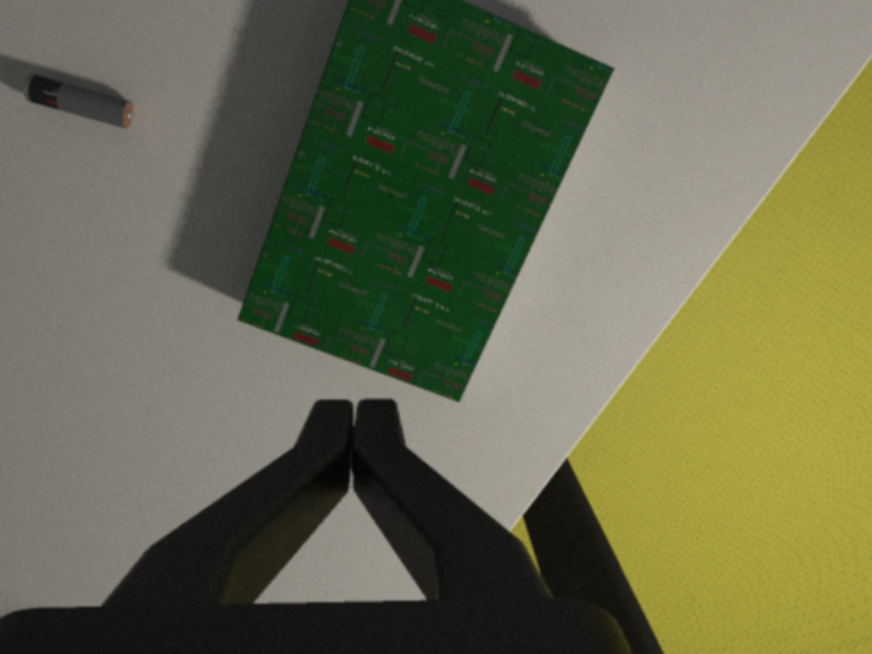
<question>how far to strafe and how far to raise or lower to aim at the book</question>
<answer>Slide 2 cm right and 3 cm up.</answer>
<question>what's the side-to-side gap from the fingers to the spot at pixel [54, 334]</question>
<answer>I'd say 19 cm left.</answer>
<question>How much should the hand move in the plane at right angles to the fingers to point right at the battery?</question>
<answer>About 15 cm left and 7 cm up.</answer>
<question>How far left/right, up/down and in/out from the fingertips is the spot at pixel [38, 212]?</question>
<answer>Should be 19 cm left, 2 cm up and 22 cm forward.</answer>
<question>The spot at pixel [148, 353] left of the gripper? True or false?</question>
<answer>true</answer>
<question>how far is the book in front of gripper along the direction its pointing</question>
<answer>Estimated 20 cm.</answer>
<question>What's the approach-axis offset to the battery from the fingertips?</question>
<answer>21 cm.</answer>
